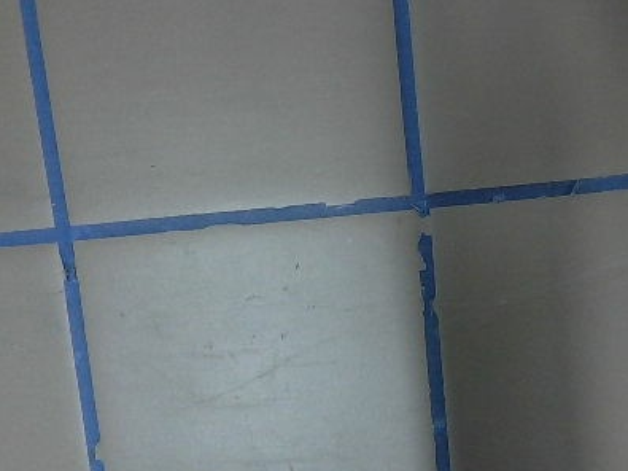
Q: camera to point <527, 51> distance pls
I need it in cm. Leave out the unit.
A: 46.3
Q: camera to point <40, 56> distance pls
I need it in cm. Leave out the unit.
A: 49.2
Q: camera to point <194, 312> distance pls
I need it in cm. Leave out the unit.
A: 51.2
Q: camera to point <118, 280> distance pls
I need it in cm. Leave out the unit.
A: 51.3
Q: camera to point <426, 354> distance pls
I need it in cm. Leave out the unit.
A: 50.2
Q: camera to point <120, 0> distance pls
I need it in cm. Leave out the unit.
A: 48.1
